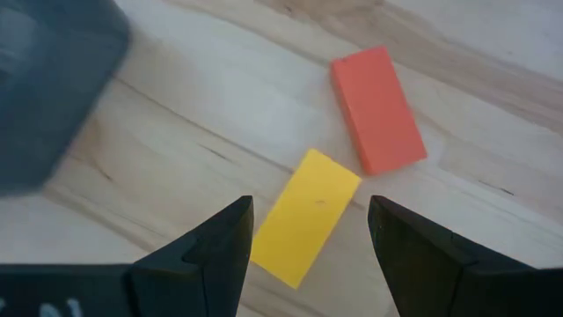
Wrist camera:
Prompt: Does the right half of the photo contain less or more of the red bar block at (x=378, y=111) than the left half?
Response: more

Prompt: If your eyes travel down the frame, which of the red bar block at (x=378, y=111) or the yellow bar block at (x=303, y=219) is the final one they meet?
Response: the yellow bar block

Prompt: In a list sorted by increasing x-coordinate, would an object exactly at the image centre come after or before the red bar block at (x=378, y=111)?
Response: before

